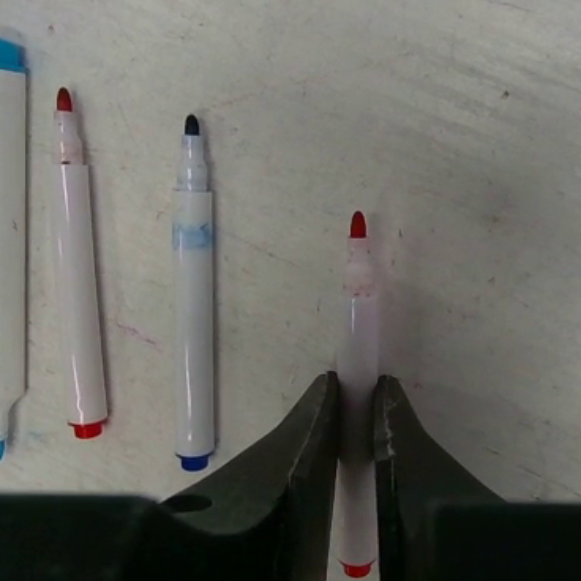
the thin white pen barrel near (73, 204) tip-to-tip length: 6.6 centimeters
